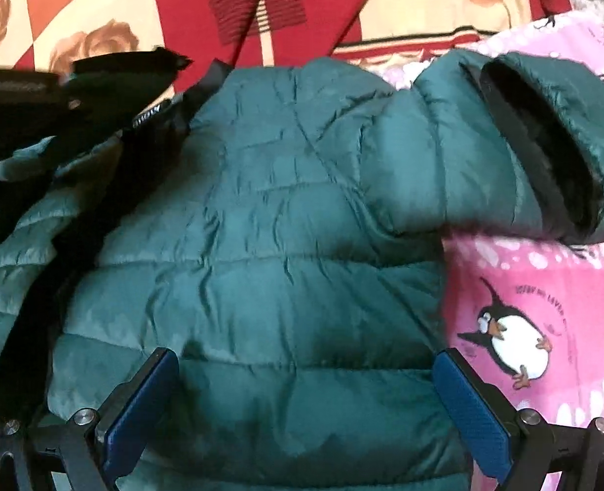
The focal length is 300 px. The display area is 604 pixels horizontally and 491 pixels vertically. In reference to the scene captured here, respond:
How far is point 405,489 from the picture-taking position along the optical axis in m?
0.068

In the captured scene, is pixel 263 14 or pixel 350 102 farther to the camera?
pixel 263 14

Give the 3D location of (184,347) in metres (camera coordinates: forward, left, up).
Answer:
(0.117, 0.050, -0.042)

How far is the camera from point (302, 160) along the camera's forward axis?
18.1 centimetres

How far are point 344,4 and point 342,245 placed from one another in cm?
30.4

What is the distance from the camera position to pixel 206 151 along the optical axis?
0.221 m

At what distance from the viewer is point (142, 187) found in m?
0.205

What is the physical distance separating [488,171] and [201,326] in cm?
14.9

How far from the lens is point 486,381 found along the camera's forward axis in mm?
108

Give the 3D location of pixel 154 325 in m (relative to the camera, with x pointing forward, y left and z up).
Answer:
(0.126, 0.069, -0.036)

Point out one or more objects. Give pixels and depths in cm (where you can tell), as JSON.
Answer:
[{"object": "pink penguin-print bedsheet", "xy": [594, 334]}, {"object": "pink penguin-print sheet", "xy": [594, 309]}, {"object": "dark green quilted puffer jacket", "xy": [278, 260], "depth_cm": 13.9}]

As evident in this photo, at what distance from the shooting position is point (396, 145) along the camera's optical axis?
13.6cm

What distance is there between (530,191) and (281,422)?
6.20 inches

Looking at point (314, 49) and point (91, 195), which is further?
point (314, 49)

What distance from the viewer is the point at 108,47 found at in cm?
28.5

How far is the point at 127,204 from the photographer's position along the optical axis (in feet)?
0.637

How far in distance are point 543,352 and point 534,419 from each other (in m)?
0.075

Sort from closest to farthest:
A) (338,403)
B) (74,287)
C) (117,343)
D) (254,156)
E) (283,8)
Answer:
1. (338,403)
2. (117,343)
3. (74,287)
4. (254,156)
5. (283,8)
